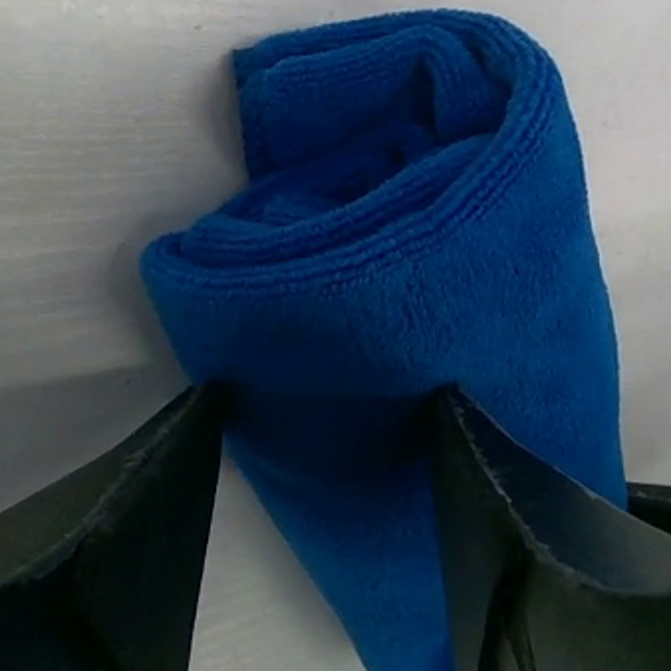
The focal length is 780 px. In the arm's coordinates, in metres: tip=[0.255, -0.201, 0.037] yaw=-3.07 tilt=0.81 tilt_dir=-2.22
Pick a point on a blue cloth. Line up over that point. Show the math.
Blue cloth: pixel (405, 249)
Going straight down, the gripper lands at: (325, 392)
Offset right in the picture ≈ 0.003 m
Offset up in the picture ≈ 0.031 m
Picture right, in the arm's axes = (cos(yaw), sin(yaw)) = (cos(-3.07), sin(-3.07)) = (-0.997, -0.072)
Picture up, in the arm's axes = (-sin(yaw), cos(yaw)) = (0.072, -0.997)
Move = offset right × picture right + offset up × picture up = 0.003 × (-0.997, -0.072) + 0.031 × (0.072, -0.997) = (-0.001, -0.031) m
New position = tip + move = (0.255, -0.201) + (-0.001, -0.031) = (0.254, -0.232) m
Distance to move = √((-0.001)² + (-0.031)²) = 0.031 m
Lined up before moving (within 0.02 m)? 0.031 ≥ 0.02, so no
